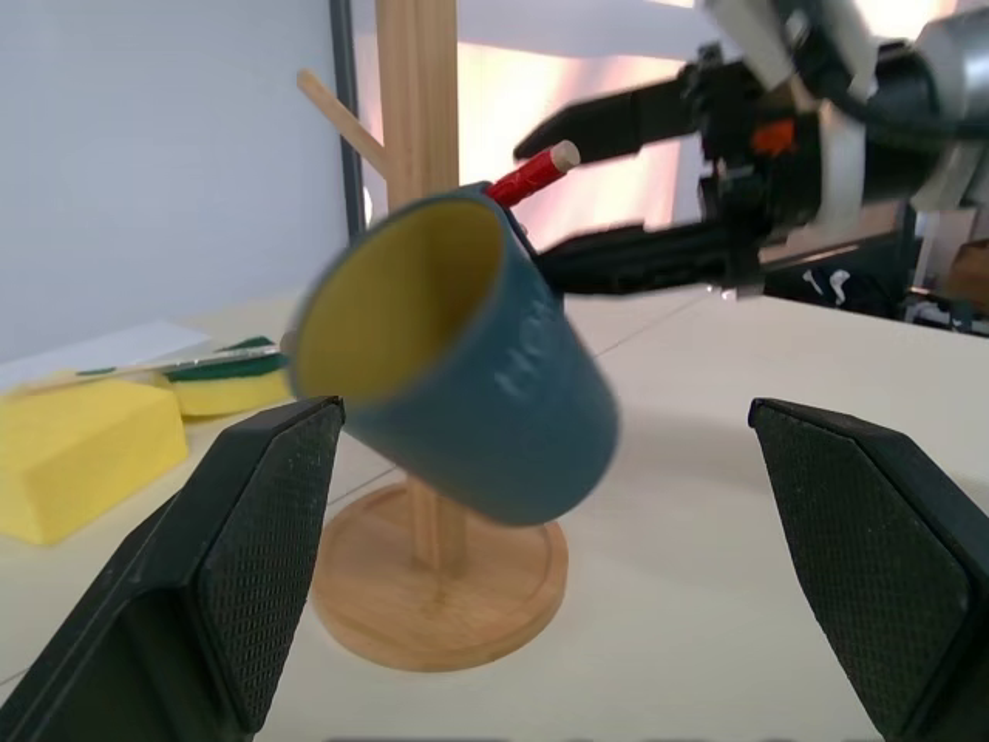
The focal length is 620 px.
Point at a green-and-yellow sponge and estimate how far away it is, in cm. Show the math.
Location: (235, 387)
Endpoints: (222, 363), (230, 413)
Apparent size = √((230 - 222)² + (413 - 363)²) = 51 px
Real size ≈ 3.8 cm
Distance = focal length × real size / apparent size = 620 × 3.8 / 51 = 46.2 cm
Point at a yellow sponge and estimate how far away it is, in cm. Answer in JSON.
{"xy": [81, 447], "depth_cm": 33.1}
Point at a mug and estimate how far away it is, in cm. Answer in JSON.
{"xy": [455, 359], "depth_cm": 15.1}
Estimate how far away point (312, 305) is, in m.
0.200
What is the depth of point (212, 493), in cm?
6.6
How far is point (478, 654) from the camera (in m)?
0.253
